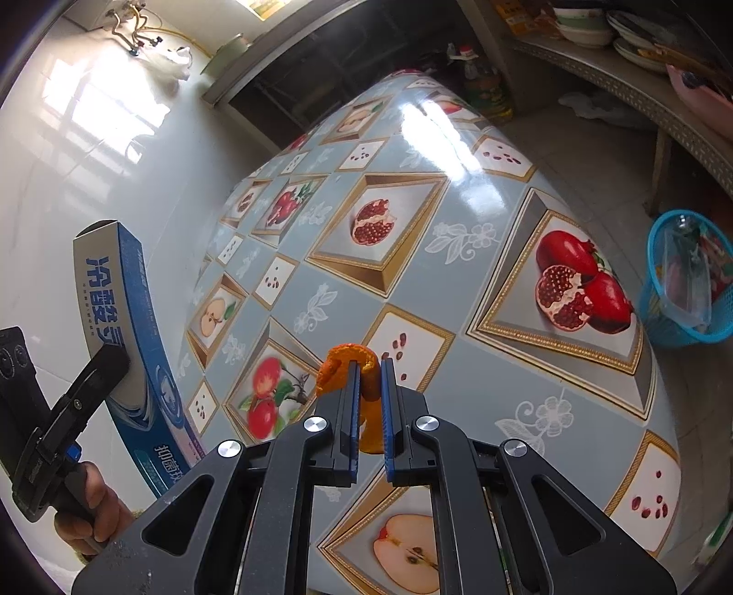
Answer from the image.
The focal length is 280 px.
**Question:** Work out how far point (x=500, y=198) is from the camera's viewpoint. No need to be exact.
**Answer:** approximately 0.20 meters

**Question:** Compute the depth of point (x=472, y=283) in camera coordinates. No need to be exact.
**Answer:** approximately 0.19 meters

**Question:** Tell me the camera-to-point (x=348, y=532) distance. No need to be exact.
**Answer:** approximately 0.16 meters

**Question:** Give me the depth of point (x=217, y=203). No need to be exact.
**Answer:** approximately 0.69 meters

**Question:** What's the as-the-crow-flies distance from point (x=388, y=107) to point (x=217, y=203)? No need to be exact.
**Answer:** approximately 0.56 meters

